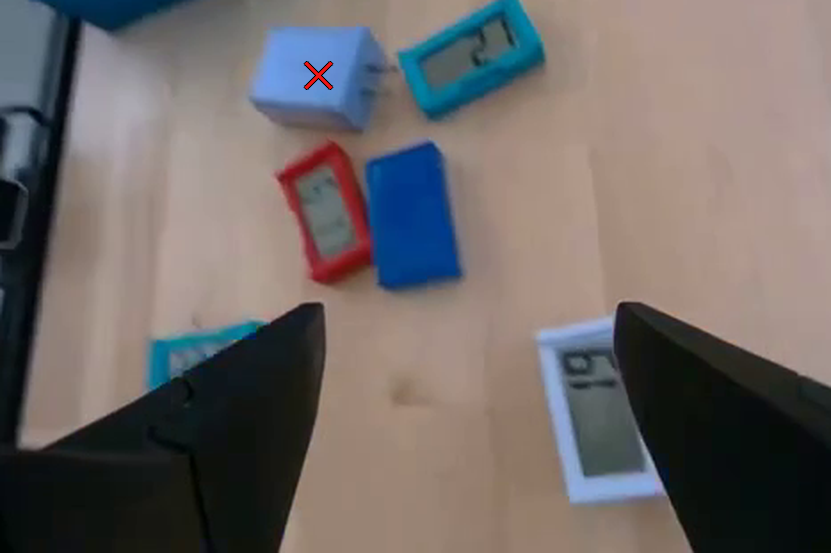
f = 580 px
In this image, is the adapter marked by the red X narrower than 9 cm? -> Yes.
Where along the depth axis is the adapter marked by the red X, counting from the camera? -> 28.2 cm.
